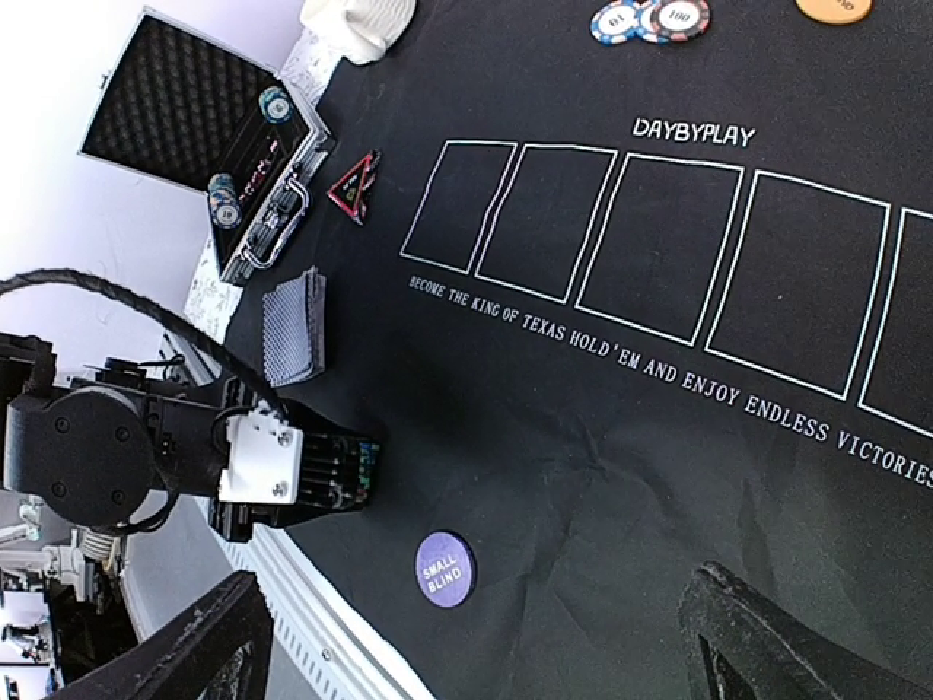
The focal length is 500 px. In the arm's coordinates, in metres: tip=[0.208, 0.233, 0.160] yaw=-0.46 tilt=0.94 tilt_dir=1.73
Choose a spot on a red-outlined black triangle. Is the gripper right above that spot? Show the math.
Red-outlined black triangle: at (352, 193)
Spot straight below the gripper: (676, 527)
Error right in the image ≈ -0.236 m
Error up in the image ≈ 0.271 m
Image right, in the arm's axes = (cos(yaw), sin(yaw)) = (cos(-0.46), sin(-0.46)) = (0.896, -0.444)
Image up, in the arm's axes = (-sin(yaw), cos(yaw)) = (0.444, 0.896)
Move = error right * image right + error up * image up = -0.236 * (0.896, -0.444) + 0.271 * (0.444, 0.896) = (-0.091, 0.348) m
Goal = tip + move = (0.208, 0.233) + (-0.091, 0.348) = (0.117, 0.581) m
Distance to move = sqrt((-0.091)^2 + 0.348^2) = 0.360 m
Lined up (within 0.02 m)? 0.360 >= 0.02, so no
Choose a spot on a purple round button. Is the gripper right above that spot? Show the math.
Purple round button: at (445, 569)
Spot straight below the gripper: (676, 527)
Error right in the image ≈ -0.140 m
Error up in the image ≈ -0.026 m
Image right, in the arm's axes = (cos(yaw), sin(yaw)) = (cos(-0.46), sin(-0.46)) = (0.896, -0.444)
Image up, in the arm's axes = (-sin(yaw), cos(yaw)) = (0.444, 0.896)
Move = error right * image right + error up * image up = -0.140 * (0.896, -0.444) + (-0.026) * (0.444, 0.896) = (-0.137, 0.039) m
Goal = tip + move = (0.208, 0.233) + (-0.137, 0.039) = (0.071, 0.272) m
Distance to move = sqrt((-0.137)^2 + 0.039^2) = 0.142 m
Lined up (within 0.02 m)? 0.142 >= 0.02, so no
